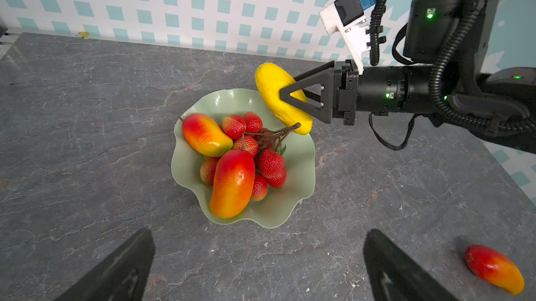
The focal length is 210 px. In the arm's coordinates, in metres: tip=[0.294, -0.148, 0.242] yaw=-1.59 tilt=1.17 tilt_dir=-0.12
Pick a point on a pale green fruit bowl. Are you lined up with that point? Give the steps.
Pale green fruit bowl: pixel (269, 211)
Going straight down, the gripper lands at: (213, 287)
Gap right in the image ≈ 0.064 m
Gap up in the image ≈ 0.079 m
Image right, in the arm's axes = (cos(yaw), sin(yaw)) = (cos(-1.59), sin(-1.59)) = (-0.019, -1.000)
Image up, in the arm's axes = (-sin(yaw), cos(yaw)) = (1.000, -0.019)
Move = gap right × image right + gap up × image up = 0.064 × (-0.019, -1.000) + 0.079 × (1.000, -0.019) = (0.078, -0.066) m
New position = tip + move = (0.294, -0.148) + (0.078, -0.066) = (0.372, -0.214) m
Length of the move = √(0.078² + (-0.066)²) = 0.102 m
Lined up (within 0.02 m)? 0.102 ≥ 0.02, so no
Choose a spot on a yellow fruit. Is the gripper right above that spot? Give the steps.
Yellow fruit: pixel (273, 78)
Going straight down, the gripper lands at: (213, 287)
Gap right in the image ≈ 0.049 m
Gap up in the image ≈ 0.223 m
Image right, in the arm's axes = (cos(yaw), sin(yaw)) = (cos(-1.59), sin(-1.59)) = (-0.019, -1.000)
Image up, in the arm's axes = (-sin(yaw), cos(yaw)) = (1.000, -0.019)
Move = gap right × image right + gap up × image up = 0.049 × (-0.019, -1.000) + 0.223 × (1.000, -0.019) = (0.222, -0.053) m
New position = tip + move = (0.294, -0.148) + (0.222, -0.053) = (0.516, -0.201) m
Length of the move = √(0.222² + (-0.053)²) = 0.228 m
Lined up (within 0.02 m)? 0.228 ≥ 0.02, so no
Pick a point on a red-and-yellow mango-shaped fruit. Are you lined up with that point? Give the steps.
Red-and-yellow mango-shaped fruit: pixel (206, 138)
Going straight down, the gripper lands at: (213, 287)
Gap right in the image ≈ -0.035 m
Gap up in the image ≈ 0.152 m
Image right, in the arm's axes = (cos(yaw), sin(yaw)) = (cos(-1.59), sin(-1.59)) = (-0.019, -1.000)
Image up, in the arm's axes = (-sin(yaw), cos(yaw)) = (1.000, -0.019)
Move = gap right × image right + gap up × image up = -0.035 × (-0.019, -1.000) + 0.152 × (1.000, -0.019) = (0.153, 0.032) m
New position = tip + move = (0.294, -0.148) + (0.153, 0.032) = (0.447, -0.116) m
Length of the move = √(0.153² + 0.032²) = 0.156 m
Lined up (within 0.02 m)? 0.156 ≥ 0.02, so no
